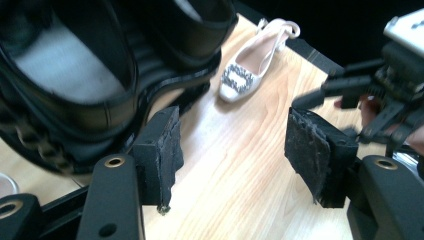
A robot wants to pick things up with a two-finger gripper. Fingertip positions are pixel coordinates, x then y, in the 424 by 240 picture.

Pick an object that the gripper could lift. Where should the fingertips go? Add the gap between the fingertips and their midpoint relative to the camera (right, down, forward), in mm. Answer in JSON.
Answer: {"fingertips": [[236, 50], [270, 75]], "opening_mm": 89, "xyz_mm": [86, -122, 458]}

